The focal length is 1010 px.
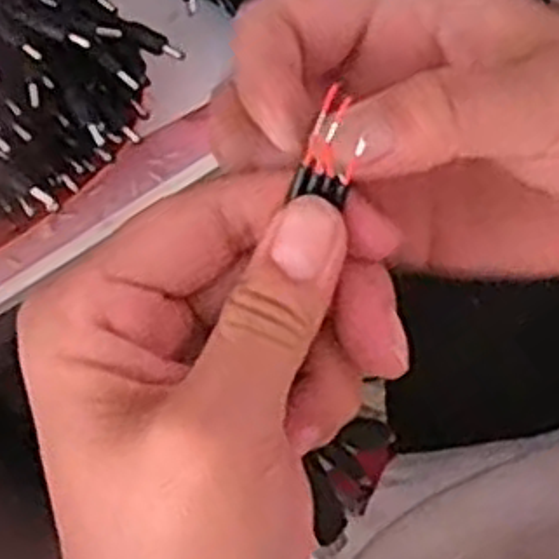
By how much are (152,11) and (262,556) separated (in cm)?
24.0

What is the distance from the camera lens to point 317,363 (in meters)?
0.23

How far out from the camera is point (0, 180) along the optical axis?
34.9cm

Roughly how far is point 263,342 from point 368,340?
2.7cm

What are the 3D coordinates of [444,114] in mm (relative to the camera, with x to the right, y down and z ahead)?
(36, -37, 222)

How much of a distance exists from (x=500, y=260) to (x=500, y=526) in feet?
0.30

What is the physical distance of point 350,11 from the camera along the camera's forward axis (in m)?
0.25

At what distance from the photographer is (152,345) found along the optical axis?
21.8 centimetres

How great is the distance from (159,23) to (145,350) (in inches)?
7.99

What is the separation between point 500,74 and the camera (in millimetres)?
225

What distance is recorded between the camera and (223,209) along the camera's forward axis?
224 millimetres

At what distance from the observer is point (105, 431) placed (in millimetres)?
208

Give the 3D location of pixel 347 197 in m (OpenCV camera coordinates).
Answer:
(0.015, -0.018, 0.224)

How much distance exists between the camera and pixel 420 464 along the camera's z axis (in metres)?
0.47

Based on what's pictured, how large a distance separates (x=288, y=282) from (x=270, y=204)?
21 mm

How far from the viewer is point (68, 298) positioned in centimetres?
21.6

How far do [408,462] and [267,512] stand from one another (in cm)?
27.7

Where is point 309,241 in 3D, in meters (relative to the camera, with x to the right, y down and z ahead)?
(0.006, -0.009, 0.220)
